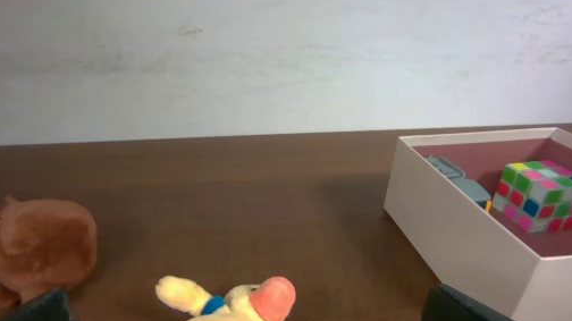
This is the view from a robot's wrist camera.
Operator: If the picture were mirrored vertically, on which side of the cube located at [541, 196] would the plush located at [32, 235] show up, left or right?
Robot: Left
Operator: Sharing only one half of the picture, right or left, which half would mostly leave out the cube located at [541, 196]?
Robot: Left
